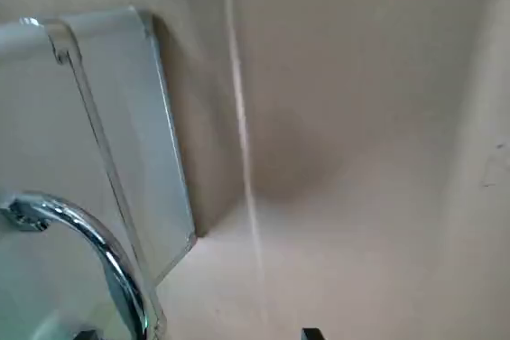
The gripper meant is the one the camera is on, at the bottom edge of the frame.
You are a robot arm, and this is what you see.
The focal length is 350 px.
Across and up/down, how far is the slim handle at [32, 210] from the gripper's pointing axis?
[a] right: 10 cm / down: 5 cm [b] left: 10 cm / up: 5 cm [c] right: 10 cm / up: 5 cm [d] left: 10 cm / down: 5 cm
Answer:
b
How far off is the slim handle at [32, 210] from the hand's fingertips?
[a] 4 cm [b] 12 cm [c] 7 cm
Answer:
b
